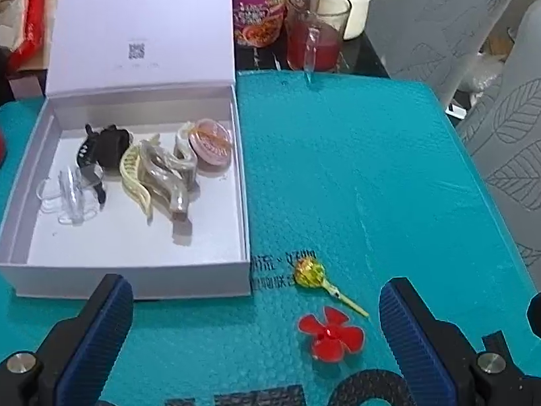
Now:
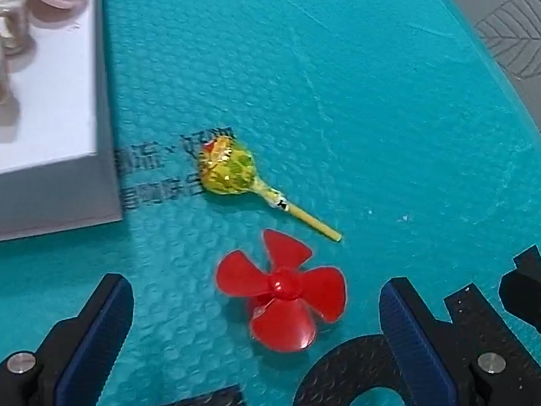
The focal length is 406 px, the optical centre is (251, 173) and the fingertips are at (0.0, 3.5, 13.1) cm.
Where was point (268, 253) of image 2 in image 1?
[325, 317]
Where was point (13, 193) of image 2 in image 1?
[192, 277]
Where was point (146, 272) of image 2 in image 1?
[261, 322]
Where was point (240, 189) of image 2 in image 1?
[315, 284]
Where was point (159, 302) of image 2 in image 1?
[266, 338]
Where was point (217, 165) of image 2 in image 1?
[304, 271]
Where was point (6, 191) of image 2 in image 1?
[188, 275]
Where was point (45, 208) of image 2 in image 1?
[208, 286]
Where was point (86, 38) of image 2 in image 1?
[233, 189]
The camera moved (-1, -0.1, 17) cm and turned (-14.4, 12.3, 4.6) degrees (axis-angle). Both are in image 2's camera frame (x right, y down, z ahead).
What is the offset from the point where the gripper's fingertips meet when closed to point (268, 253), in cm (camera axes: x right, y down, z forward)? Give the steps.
Match in image 1: (325, 317)
Lens distortion: too large to triangulate
Estimated depth ~ 16.3 cm
Right of the camera = (x - centre x) * depth / focal length = (268 - 251) * 16.3 / 406 = 0.7 cm
Down from the camera = (y - centre y) * depth / focal length = (253 - 173) * 16.3 / 406 = 3.2 cm
Offset = (right, down, depth) - fingertips = (0.7, 3.2, 16.3) - (0.0, 3.5, 13.1) = (0.7, -0.3, 3.2) cm
Between the fingers? no
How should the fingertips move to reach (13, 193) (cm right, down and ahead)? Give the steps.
Match in image 1: (192, 277)
Lens distortion: too large to triangulate
Estimated depth ~ 13.7 cm
Right of the camera ~ -9.2 cm
Down from the camera ~ 0.8 cm
Offset = (right, down, depth) - fingertips = (-9.2, 0.8, 13.7) - (0.0, 3.5, 13.1) = (-9.2, -2.7, 0.6) cm
Between the fingers? no
